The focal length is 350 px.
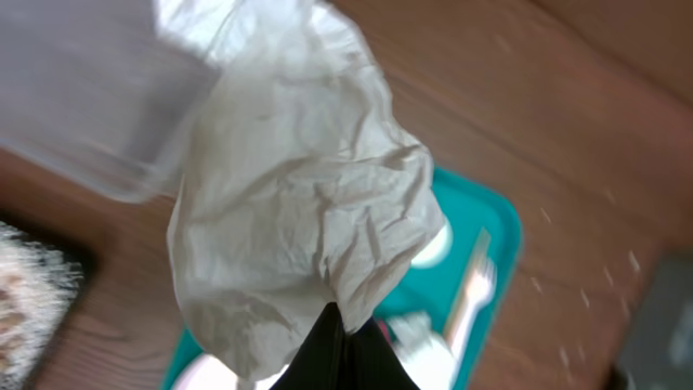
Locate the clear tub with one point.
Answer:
(87, 98)

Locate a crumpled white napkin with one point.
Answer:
[303,205]

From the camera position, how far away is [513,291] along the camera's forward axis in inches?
16.29

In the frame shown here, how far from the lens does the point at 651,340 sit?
15.83 inches

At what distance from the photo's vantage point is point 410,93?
393 mm

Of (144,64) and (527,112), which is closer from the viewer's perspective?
(144,64)

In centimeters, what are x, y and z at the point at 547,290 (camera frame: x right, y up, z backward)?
(24.0, -11.4, -42.0)

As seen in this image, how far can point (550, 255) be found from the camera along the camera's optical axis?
42.0 centimetres

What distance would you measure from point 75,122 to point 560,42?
54.1cm

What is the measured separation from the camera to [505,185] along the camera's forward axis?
41.0 centimetres

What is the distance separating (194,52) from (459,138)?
29.4 centimetres

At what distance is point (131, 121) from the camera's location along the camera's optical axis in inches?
13.69

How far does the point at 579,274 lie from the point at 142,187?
50.7 cm

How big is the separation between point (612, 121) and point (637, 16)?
0.134m

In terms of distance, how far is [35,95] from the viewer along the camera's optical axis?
0.338 meters

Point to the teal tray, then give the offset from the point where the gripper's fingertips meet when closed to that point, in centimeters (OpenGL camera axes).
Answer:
(493,222), offset (16.7, 0.3, -30.5)

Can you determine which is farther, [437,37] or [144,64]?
[437,37]

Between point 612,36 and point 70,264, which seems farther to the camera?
point 612,36

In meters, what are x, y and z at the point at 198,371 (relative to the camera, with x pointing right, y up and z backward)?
(-0.151, -0.176, -0.352)

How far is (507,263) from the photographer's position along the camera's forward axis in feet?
1.307
